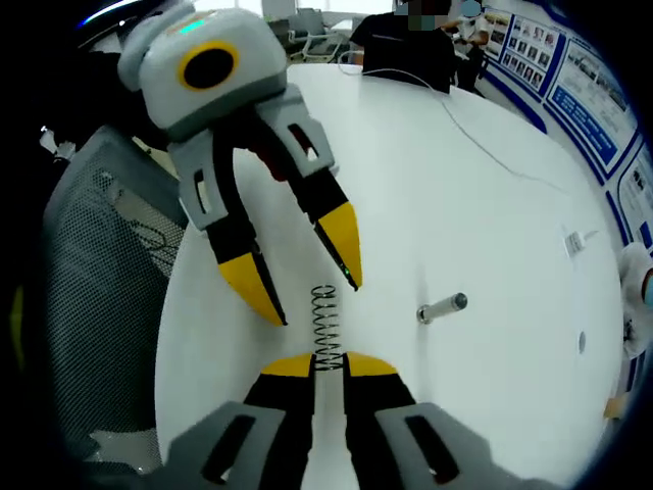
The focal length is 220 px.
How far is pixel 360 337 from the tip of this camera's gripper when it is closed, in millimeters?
43

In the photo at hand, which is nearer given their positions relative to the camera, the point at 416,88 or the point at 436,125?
the point at 436,125

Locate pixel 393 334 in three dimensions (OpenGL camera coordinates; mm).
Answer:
(52, -68, -164)

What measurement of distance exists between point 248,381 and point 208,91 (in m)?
0.20

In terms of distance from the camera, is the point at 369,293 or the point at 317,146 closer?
the point at 317,146

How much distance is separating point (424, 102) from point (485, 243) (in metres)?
0.33

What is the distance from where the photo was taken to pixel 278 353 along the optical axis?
0.514ft

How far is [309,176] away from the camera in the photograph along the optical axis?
0.11 m

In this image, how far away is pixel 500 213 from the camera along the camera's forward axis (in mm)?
217

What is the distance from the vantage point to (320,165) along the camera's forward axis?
0.11 meters

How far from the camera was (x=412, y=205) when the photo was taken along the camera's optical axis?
21.6 centimetres

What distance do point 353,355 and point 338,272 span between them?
0.288 feet

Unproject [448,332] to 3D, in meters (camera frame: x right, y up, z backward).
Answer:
(0.106, -0.071, -0.162)

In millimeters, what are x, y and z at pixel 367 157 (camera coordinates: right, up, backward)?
(47, 118, -246)

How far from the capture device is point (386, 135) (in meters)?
0.27

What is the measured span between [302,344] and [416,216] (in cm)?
16.6

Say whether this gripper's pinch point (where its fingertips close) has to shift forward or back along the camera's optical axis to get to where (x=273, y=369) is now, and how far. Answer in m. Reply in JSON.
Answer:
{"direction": "back", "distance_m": 0.044}

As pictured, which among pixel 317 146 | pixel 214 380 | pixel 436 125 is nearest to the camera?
pixel 317 146

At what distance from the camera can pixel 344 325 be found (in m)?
0.17

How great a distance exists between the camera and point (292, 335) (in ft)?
0.54

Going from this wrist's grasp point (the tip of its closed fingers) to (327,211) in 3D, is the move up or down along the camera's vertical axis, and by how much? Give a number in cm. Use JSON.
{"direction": "up", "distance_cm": 8.3}

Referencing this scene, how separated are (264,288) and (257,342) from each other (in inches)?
3.10

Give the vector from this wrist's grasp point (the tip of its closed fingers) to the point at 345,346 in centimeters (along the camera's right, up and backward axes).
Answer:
(0.8, -1.3, -3.4)

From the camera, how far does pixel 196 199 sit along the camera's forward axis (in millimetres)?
100

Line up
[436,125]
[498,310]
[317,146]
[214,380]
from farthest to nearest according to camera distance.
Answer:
1. [436,125]
2. [498,310]
3. [214,380]
4. [317,146]

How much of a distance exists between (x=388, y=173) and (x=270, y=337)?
21.4 centimetres
